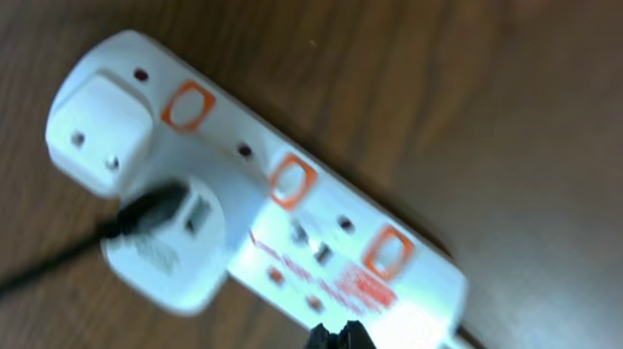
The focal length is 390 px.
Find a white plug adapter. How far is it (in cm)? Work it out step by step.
Location: (100, 126)
Opposite edges: (61, 103), (140, 160)
Span in the image = √((140 - 61)² + (160 - 103)²) = 97 px
True span ≈ 4.1 cm
Distance = focal length · true span / span in the image = 390 · 4.1 / 97 = 16.5 cm
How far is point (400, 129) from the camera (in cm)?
18.4
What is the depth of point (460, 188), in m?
0.19
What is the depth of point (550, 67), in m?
0.17
